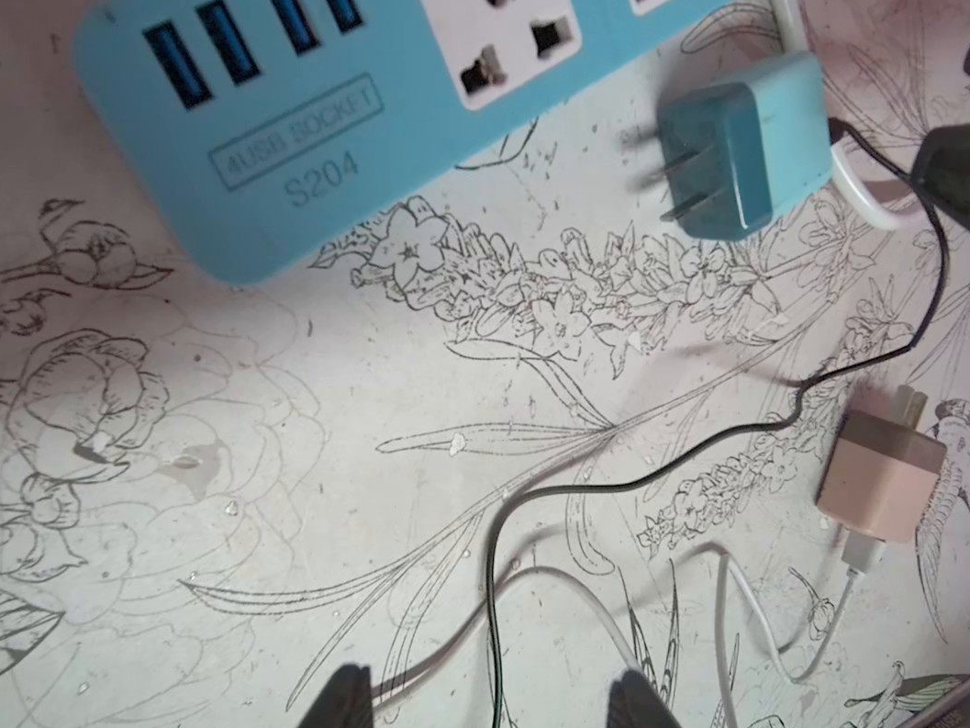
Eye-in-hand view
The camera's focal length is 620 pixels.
Q1. Would telling the robot to swing its gripper leftward in the camera frame send it away from it or toward it, with respect to the teal charger block near (740, 133)?
A1. away from it

Q2. If the blue power strip is dragged toward the teal charger block near (740, 133), which side of the blue power strip trails, right or left?
A2. left

Q3. To centre the blue power strip by trimming the frame, which side should I trim, left or right?
A3. right

Q4. Moving at the same steady speed straight from the camera, which could the gripper reach last, the teal charger block near (740, 133) or the blue power strip?
A4. the teal charger block

